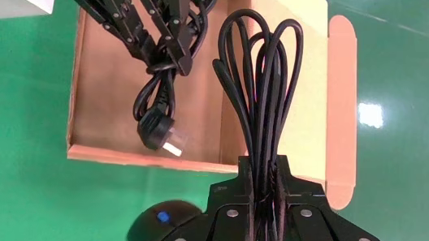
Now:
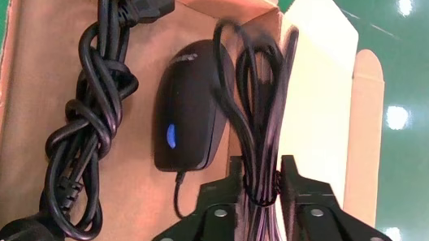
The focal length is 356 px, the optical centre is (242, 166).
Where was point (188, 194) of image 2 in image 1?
[195, 108]
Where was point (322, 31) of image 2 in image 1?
[294, 0]
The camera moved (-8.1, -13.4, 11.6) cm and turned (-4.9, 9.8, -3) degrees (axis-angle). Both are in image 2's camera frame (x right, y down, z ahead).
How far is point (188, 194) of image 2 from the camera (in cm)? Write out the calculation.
In image 1: (195, 108)
Lens distortion: small
Without the rotation = (195, 108) rotated by (4.9, -9.8, 3) degrees = (134, 69)
Shift in y = 69 - 194 = -125 px
Pixels from centre = 69 - 166 = -97 px
Depth = (focal length * move down - pixels from centre * move ahead) / shift = (356 * (-13.4) - (-97) * 11.6) / (-125) = (-4770.4 - (-1125.2)) / (-125) = -3645.2 / (-125) = 29.2 cm
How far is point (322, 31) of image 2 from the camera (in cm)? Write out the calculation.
In image 1: (294, 0)
Lens distortion: small
Without the rotation = (294, 0) rotated by (4.9, -9.8, 3) degrees = (243, -35)
Shift in x = 243 - 322 = -79 px
Pixels from centre = 243 - 242 = 1 px
Depth = (focal length * move right - pixels from centre * move ahead) / shift = (356 * (-8.1) - 1 * 11.6) / (-79) = (-2883.6 - 11.6) / (-79) = -2895.2 / (-79) = 36.6 cm
